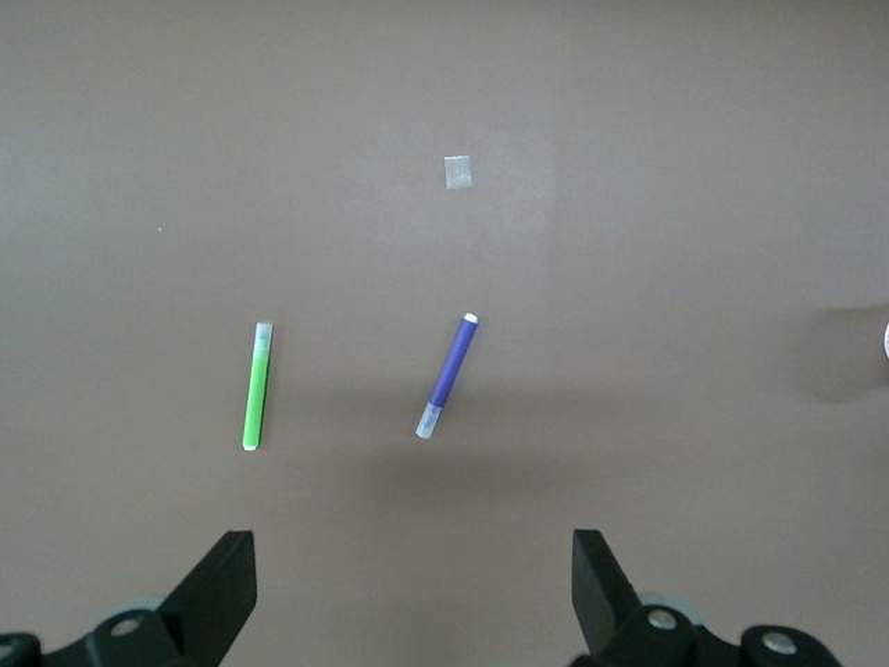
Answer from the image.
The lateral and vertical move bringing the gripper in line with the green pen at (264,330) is 175 millimetres to the left and 39 millimetres up.
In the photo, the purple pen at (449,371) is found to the right of the gripper.
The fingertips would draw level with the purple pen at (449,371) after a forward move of 366 millimetres.
